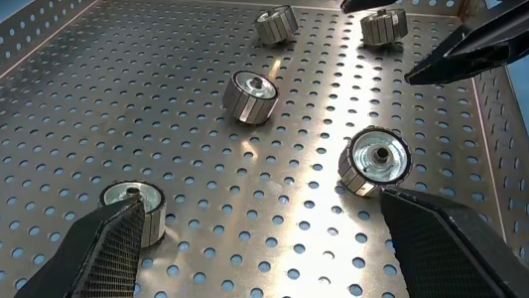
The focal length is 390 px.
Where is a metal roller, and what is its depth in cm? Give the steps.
Position in the image: (249, 98)
Edge pixels: (226, 87), (273, 108)
Size in the image = √((273 - 226)² + (108 - 87)²) = 51 px
Actual size ≈ 3.7 cm
Depth = focal length × actual size / size in the image = 390 × 3.7 / 51 = 28.3 cm
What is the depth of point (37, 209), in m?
0.26
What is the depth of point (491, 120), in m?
0.27
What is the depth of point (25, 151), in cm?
29.4
